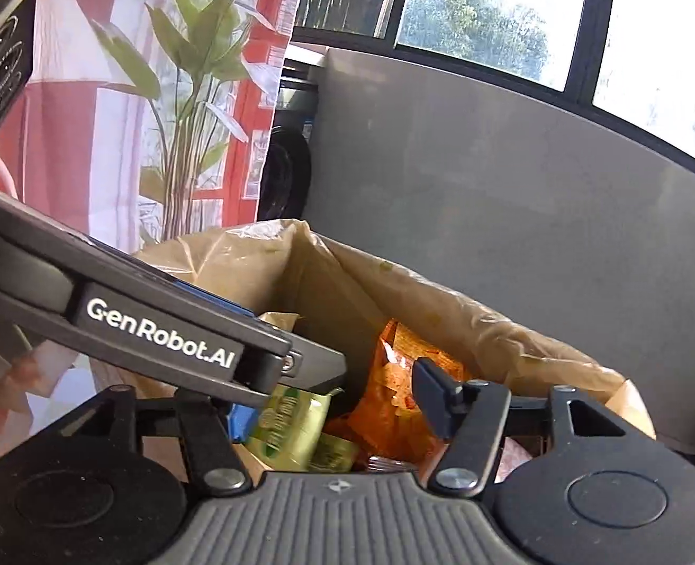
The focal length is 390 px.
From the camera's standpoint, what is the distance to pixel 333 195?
4.758 feet

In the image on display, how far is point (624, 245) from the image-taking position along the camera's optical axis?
3.579 ft

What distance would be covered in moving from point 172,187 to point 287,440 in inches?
20.80

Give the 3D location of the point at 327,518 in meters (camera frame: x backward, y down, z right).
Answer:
(-0.050, 0.034, -0.003)

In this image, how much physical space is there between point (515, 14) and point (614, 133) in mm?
554

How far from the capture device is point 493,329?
0.256 meters

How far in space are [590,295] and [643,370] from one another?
0.417m

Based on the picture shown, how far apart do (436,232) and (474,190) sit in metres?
0.202

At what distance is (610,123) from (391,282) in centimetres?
129.1

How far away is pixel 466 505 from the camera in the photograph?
5.1cm

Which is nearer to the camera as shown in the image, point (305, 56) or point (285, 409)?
point (285, 409)

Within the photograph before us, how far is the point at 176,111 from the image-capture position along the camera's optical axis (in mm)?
535

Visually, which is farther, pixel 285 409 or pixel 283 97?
pixel 283 97

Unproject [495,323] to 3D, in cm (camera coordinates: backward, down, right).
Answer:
(-25.8, 2.9, 10.1)

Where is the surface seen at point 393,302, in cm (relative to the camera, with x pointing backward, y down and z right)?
(-29.0, 1.4, 3.3)

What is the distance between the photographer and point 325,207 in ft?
4.862

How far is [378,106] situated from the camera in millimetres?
1272

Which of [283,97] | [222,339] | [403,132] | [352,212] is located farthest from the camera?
[352,212]

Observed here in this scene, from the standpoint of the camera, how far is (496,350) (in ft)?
0.822

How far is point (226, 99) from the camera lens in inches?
23.93

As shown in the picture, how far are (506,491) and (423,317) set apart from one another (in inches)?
8.90

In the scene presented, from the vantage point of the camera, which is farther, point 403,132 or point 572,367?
point 403,132

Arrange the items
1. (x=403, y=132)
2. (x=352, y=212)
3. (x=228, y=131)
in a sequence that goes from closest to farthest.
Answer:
(x=228, y=131) < (x=403, y=132) < (x=352, y=212)
